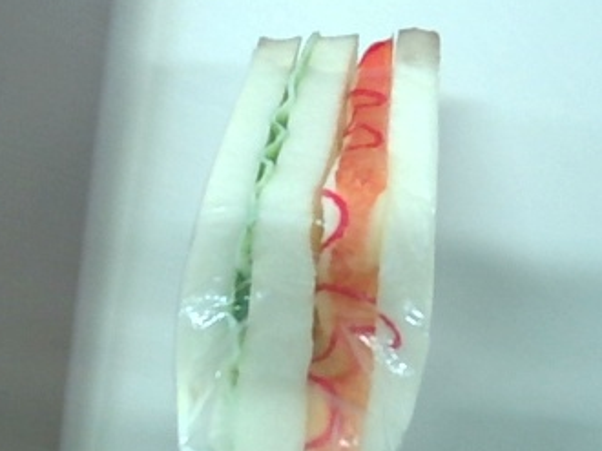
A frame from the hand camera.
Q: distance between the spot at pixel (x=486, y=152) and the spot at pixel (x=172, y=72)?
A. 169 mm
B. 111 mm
B. 111 mm
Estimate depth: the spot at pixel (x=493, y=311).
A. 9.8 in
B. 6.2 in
A. 9.8 in
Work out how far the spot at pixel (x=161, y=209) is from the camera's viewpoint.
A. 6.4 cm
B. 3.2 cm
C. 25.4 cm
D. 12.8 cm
C. 25.4 cm
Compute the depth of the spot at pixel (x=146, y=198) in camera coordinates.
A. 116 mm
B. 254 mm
B. 254 mm
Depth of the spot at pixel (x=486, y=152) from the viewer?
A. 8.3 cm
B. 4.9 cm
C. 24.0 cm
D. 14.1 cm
C. 24.0 cm
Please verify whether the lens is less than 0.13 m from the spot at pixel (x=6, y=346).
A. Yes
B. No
B. No
